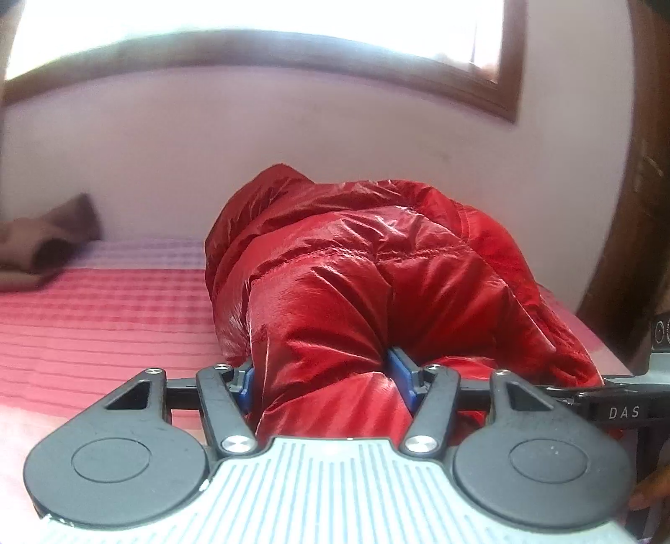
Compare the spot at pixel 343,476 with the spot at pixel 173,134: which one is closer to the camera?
the spot at pixel 343,476

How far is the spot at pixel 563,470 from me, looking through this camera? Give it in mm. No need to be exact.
approximately 41mm

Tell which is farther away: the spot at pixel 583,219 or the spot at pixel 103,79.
the spot at pixel 583,219

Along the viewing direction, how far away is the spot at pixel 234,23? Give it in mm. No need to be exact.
approximately 339mm

